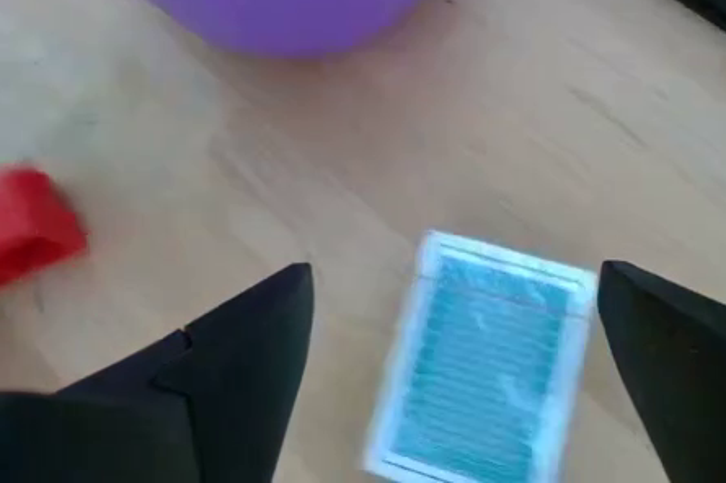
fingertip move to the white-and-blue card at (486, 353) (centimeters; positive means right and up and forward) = 2.0, -6.8, 6.5
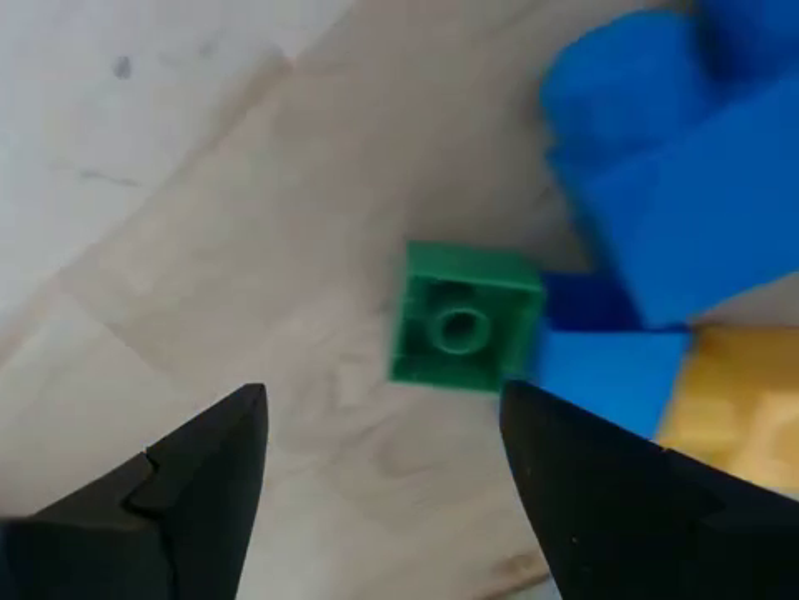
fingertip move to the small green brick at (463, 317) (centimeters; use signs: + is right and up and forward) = 2.2, 0.8, 2.6
